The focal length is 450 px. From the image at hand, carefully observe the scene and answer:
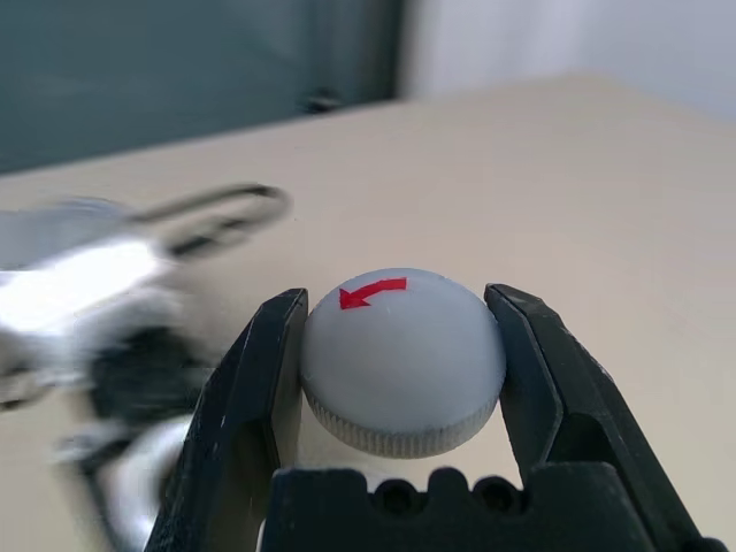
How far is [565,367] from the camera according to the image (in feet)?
0.284

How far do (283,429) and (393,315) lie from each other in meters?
0.038

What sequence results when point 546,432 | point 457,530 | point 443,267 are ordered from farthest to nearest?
1. point 443,267
2. point 546,432
3. point 457,530

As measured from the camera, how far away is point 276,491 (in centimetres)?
6.0

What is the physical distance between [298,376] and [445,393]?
3.3 centimetres

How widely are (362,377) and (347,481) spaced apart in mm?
36

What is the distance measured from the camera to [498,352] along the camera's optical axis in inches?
4.16

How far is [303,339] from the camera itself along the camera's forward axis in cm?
11.0

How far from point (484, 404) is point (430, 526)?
4.4 cm

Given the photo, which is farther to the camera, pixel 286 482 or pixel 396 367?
pixel 396 367

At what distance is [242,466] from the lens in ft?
0.245

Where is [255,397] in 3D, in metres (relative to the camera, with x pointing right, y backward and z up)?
(-0.019, -0.080, -0.021)

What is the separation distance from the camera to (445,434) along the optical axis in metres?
0.094

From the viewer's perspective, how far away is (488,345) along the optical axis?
0.105 metres

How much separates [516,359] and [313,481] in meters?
0.058

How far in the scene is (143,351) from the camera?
0.195 metres

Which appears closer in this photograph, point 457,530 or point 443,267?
point 457,530

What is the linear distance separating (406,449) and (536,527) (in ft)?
0.134

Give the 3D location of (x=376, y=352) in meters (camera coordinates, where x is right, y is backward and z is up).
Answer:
(0.003, -0.101, -0.017)

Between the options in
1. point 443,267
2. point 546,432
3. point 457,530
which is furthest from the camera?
point 443,267

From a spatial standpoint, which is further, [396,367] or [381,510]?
[396,367]

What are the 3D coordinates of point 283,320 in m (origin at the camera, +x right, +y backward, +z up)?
(-0.017, -0.102, -0.010)

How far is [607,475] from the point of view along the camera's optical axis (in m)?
0.062
